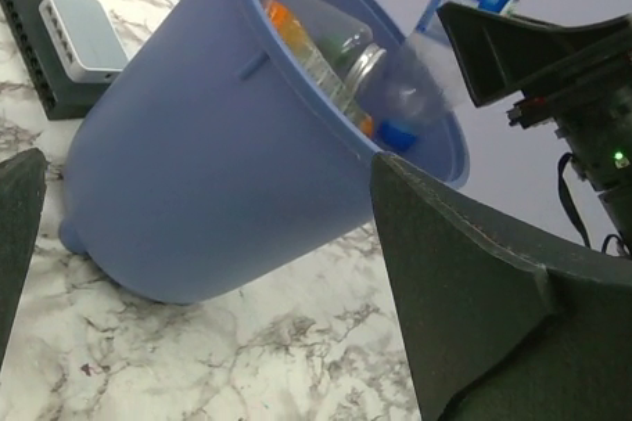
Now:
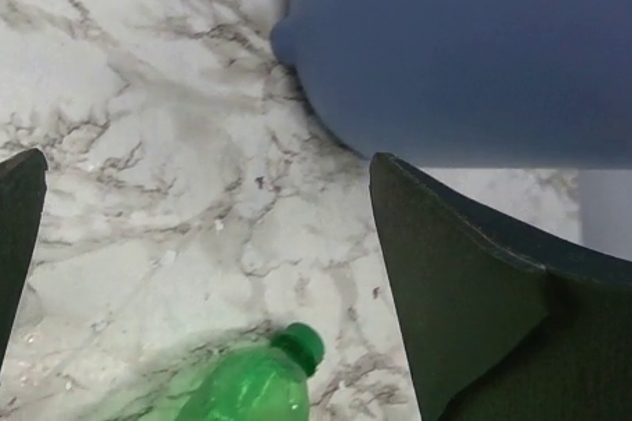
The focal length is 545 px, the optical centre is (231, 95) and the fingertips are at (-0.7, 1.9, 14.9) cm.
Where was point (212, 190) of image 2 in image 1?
[38, 397]
